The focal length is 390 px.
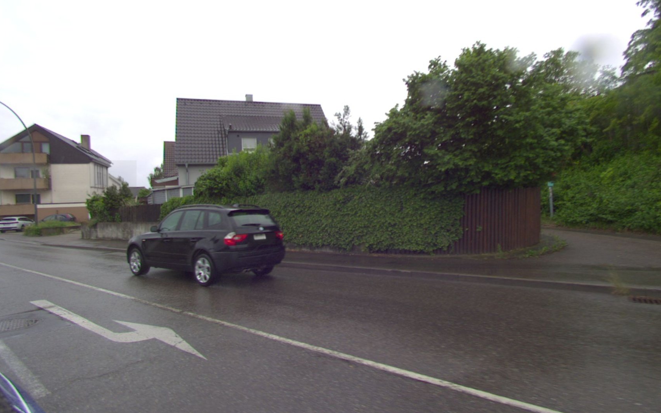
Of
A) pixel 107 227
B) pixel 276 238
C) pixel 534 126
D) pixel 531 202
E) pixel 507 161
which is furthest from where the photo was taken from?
pixel 107 227

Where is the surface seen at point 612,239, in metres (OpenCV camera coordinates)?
(8.25, 0.94, 11.41)

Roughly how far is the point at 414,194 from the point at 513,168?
2479 mm

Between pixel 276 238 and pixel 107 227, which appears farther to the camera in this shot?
pixel 107 227

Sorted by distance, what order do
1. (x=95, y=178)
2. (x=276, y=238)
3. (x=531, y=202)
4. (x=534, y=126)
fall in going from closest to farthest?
1. (x=276, y=238)
2. (x=534, y=126)
3. (x=531, y=202)
4. (x=95, y=178)

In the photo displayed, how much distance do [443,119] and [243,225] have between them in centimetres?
599

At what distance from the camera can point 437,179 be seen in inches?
410

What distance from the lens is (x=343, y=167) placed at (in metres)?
11.7

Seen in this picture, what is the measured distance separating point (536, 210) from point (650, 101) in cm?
815

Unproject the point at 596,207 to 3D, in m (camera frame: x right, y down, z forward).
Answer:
(9.61, 0.05, 14.06)

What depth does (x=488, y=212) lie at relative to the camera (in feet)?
33.4

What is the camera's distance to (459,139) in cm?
1002

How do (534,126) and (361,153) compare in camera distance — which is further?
(361,153)

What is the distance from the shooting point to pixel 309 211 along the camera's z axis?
12.4 meters

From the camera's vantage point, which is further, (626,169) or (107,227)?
(107,227)

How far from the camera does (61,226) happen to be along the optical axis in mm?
29057

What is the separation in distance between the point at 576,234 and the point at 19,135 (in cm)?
5199

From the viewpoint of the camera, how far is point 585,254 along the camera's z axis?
9620 millimetres

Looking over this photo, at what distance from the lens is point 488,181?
965cm

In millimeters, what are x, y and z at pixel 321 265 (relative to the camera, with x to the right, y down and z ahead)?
(-225, 1443, 9744)

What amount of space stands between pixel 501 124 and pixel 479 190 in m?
1.64

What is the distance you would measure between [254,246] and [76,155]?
151 ft

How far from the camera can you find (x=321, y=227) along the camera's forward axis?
11.8 m
